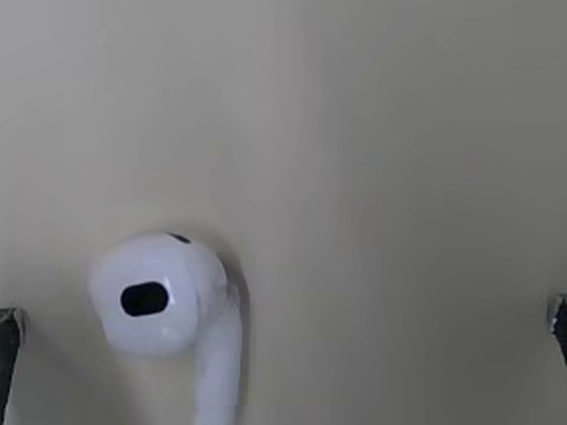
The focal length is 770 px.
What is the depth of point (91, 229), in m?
0.10
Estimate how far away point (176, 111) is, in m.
0.10
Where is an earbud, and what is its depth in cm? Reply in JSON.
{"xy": [166, 298], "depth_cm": 9.5}
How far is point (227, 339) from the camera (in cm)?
10.1
